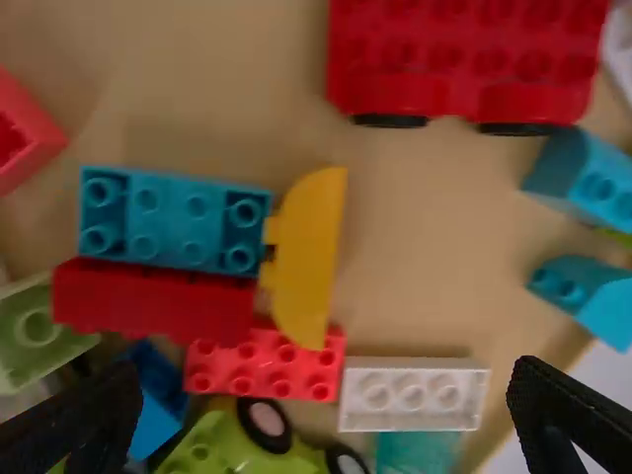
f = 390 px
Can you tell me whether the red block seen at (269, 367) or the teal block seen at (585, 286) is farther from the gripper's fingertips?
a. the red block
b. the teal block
b.
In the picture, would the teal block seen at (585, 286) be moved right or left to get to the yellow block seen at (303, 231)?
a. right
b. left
b.
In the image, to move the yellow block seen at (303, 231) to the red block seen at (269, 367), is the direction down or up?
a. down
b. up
a.
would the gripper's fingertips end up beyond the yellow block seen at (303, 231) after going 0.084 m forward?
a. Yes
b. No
a.
